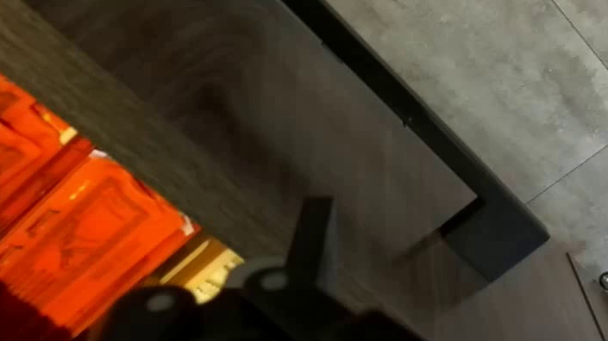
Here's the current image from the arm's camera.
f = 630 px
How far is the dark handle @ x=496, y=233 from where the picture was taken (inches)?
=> 10.6in.
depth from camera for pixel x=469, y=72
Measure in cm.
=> 105.1cm.
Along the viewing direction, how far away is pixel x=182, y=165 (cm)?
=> 17.5cm.
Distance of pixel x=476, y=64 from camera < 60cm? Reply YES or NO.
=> NO.
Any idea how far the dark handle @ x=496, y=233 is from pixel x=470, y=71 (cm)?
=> 83.0cm.
